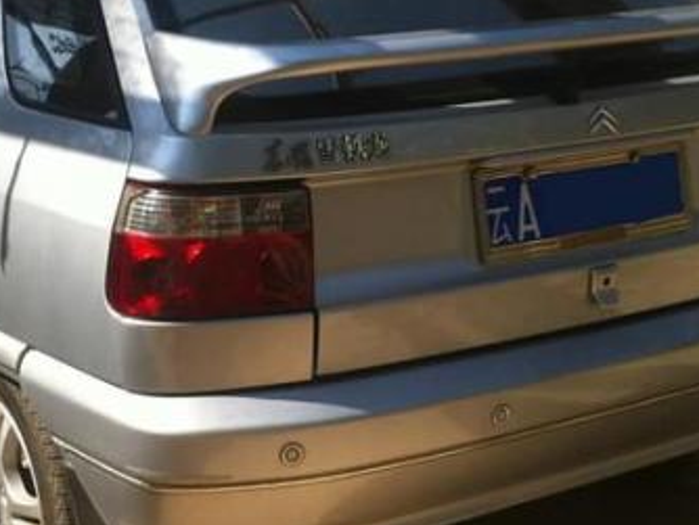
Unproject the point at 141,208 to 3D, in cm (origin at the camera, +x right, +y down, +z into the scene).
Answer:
(-35, -9, 269)

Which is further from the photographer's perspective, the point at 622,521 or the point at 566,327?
the point at 622,521

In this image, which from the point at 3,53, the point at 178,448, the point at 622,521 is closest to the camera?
the point at 178,448

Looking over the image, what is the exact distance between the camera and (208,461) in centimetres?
267

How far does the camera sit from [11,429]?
3.19 m

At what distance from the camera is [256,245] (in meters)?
2.70

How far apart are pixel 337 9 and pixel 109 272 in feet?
2.28

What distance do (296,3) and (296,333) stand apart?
26.2 inches

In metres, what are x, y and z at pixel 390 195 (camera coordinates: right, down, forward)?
(0.07, -0.12, 2.80)

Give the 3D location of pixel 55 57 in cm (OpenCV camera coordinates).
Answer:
(-56, -39, 306)

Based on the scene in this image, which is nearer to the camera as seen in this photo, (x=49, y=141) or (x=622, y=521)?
(x=49, y=141)

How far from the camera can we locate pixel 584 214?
302 cm

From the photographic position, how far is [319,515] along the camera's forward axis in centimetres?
278

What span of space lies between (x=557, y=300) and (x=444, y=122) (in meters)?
0.42

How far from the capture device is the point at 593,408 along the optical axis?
303cm

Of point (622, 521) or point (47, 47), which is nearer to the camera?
point (47, 47)

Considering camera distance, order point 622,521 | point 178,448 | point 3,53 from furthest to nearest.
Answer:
point 622,521 > point 3,53 > point 178,448

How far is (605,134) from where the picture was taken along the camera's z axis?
300cm

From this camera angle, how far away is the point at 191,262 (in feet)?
8.79

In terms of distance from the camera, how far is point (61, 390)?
2849 mm

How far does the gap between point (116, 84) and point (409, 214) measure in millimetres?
567

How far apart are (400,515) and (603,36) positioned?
0.95m

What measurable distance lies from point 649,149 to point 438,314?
58cm
